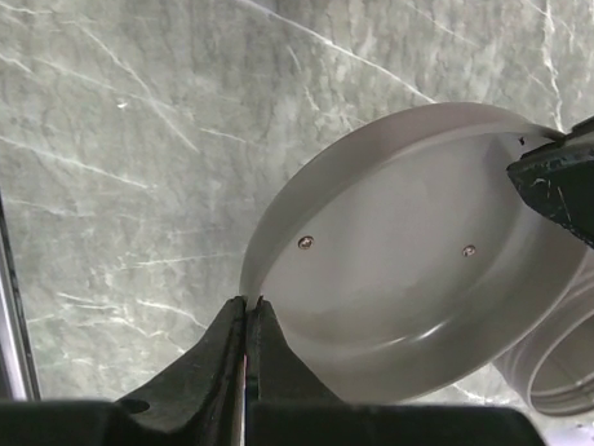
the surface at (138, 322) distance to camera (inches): 14.8
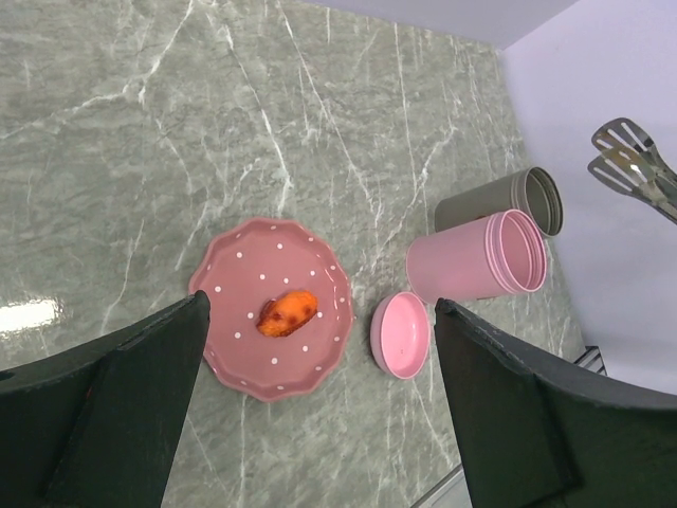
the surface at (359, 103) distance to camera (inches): 24.2
